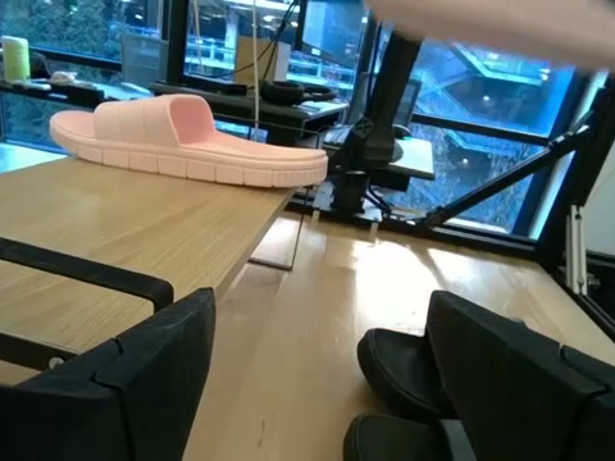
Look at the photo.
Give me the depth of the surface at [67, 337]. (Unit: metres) It's 0.146 metres away.
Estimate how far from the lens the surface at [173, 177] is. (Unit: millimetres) Depth: 360 millimetres.
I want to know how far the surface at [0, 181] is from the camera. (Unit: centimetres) Roughly 28.0 centimetres.
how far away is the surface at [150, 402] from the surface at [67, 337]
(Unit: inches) About 4.1 inches, straight-line.
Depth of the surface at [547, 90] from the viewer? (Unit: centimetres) Somewhere near 313.8 centimetres.
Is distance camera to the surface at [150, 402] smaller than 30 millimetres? no
